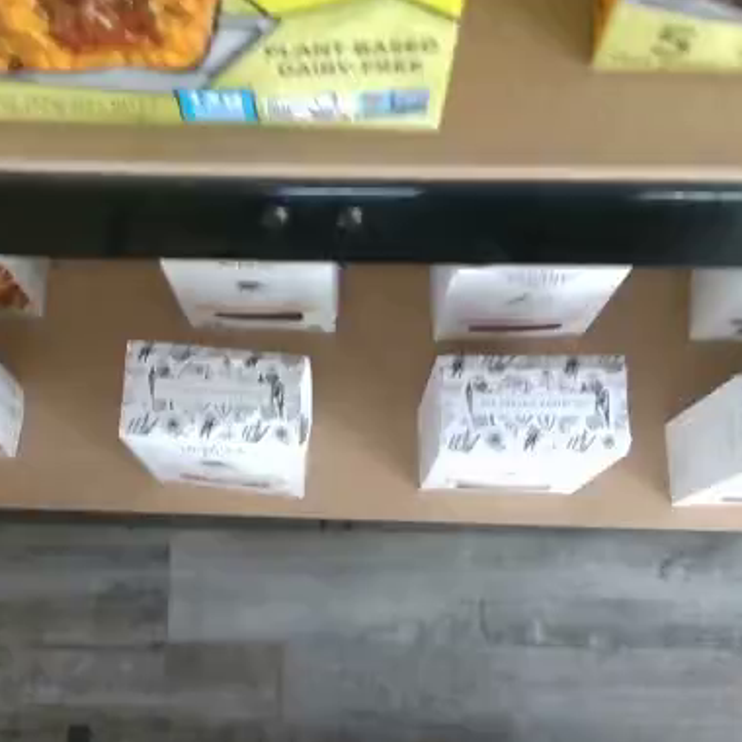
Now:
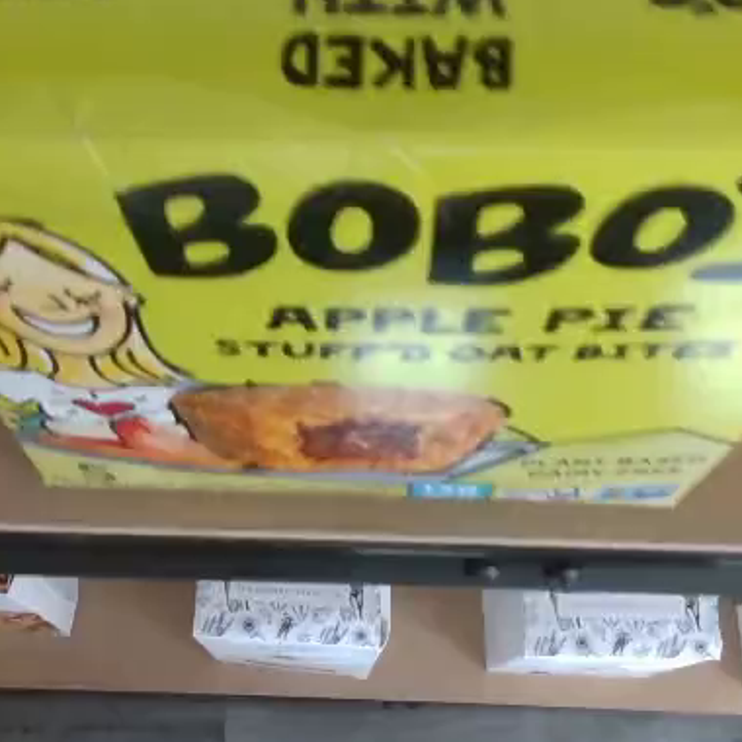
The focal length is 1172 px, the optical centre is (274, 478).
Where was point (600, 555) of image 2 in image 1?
[377, 188]
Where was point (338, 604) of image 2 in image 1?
[259, 402]
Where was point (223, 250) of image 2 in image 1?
out of view
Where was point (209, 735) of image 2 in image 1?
[156, 557]
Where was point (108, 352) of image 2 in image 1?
out of view
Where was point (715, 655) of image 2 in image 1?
[623, 451]
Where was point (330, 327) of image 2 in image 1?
out of view
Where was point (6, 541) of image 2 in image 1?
out of view
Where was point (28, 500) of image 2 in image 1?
out of view
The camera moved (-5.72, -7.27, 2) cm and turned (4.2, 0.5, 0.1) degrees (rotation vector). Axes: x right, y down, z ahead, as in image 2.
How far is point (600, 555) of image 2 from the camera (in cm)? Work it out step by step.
In image 1: (377, 188)
Lens distortion: small
Without the rotation = (377, 188) rotated by (-4.2, -0.5, -0.1) degrees = (365, 278)
Disparity in y = 278 - 555 = -277 px
Pixels from centre = 278 - 478 = -200 px
Depth = (focal length * move down - pixels from centre * move ahead) / disparity = (1172 * (-7.27) - (-200) * 2) / (-277) = (-8520.44 - (-400)) / (-277) = -8120.44 / (-277) = 29.3 cm
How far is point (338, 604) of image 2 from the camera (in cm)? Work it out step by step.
In image 1: (259, 402)
Lens distortion: small
Without the rotation = (259, 402) rotated by (-4.2, -0.5, -0.1) degrees = (249, 488)
Disparity in y = 488 - 604 = -116 px
Pixels from centre = 488 - 478 = 10 px
Depth = (focal length * move down - pixels from centre * move ahead) / disparity = (1172 * (-7.27) - 10 * 2) / (-116) = (-8520.44 - 20) / (-116) = -8540.44 / (-116) = 73.6 cm
